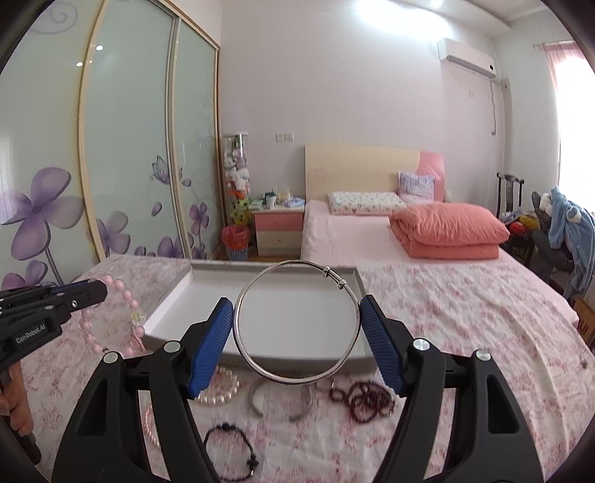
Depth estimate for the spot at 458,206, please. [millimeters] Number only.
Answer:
1159
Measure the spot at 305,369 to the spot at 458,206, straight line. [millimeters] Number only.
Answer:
1408
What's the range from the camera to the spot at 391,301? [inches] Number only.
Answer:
14.2
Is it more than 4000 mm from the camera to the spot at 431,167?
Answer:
No
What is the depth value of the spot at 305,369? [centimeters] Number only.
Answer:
22.7
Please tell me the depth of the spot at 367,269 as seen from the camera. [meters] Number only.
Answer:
0.462
